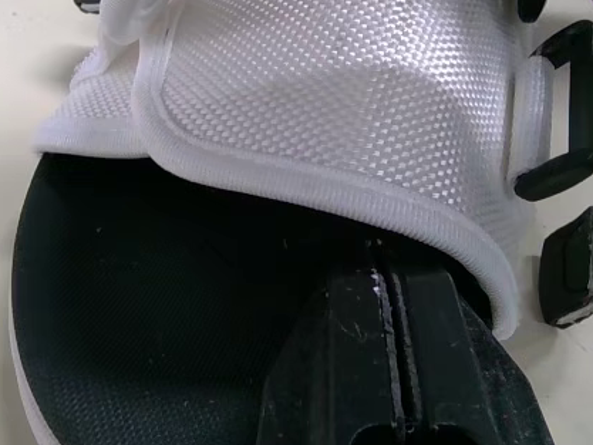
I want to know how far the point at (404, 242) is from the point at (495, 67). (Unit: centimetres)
4.3 centimetres.
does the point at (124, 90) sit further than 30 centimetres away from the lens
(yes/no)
No.
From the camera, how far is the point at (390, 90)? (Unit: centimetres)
8.9 centimetres.
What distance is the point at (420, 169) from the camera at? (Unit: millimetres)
84 millimetres.
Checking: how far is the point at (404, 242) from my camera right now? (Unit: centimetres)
8.5 centimetres.
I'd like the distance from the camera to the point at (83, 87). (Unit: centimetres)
12.3 centimetres.
